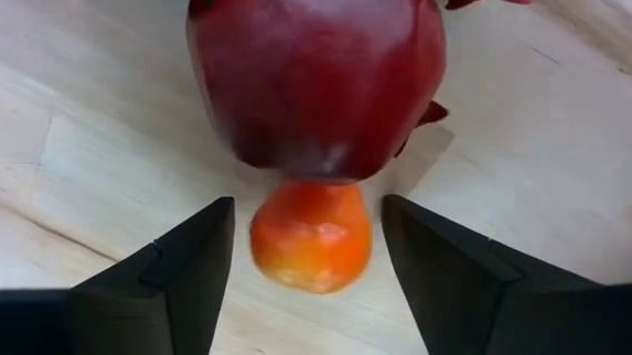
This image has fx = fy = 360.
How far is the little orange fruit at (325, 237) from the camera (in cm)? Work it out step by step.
True span ~ 3.4 cm
Edges: (249, 237), (371, 237)
Span in the image = 371 - 249 = 122 px
Distance = focal length * true span / span in the image = 360 * 3.4 / 122 = 10.0 cm
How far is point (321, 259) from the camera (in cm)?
9.5
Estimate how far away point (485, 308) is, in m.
0.06
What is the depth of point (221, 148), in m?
0.10
